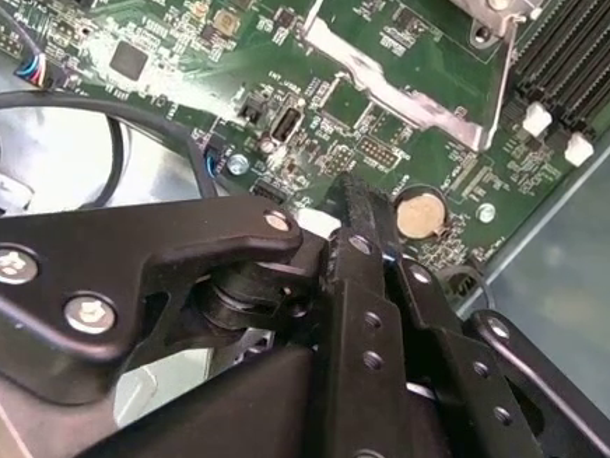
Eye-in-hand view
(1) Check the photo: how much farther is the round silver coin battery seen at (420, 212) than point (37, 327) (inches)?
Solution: About 6.2 inches.
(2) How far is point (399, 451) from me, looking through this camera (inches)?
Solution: About 2.6 inches.
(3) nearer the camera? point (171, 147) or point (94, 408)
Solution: Point (94, 408).
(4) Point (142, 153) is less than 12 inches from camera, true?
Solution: Yes.
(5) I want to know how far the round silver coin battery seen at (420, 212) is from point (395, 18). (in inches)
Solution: About 2.9 inches.
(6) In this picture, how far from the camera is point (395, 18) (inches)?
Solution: About 7.6 inches.
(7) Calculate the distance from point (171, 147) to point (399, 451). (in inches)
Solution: About 6.7 inches.
